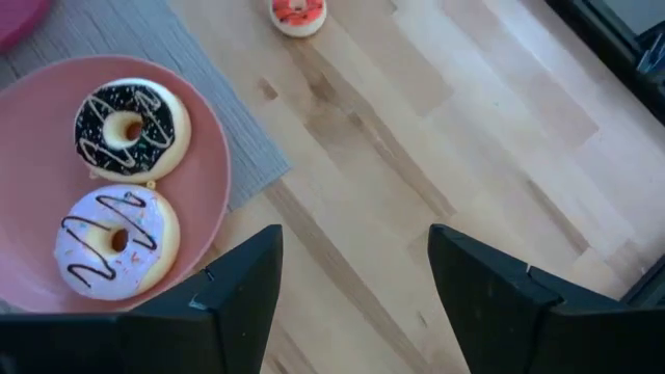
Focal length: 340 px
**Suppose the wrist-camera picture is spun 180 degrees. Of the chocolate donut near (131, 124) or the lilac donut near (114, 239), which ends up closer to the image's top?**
The lilac donut.

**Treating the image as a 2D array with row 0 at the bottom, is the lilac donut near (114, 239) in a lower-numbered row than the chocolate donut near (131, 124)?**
Yes.

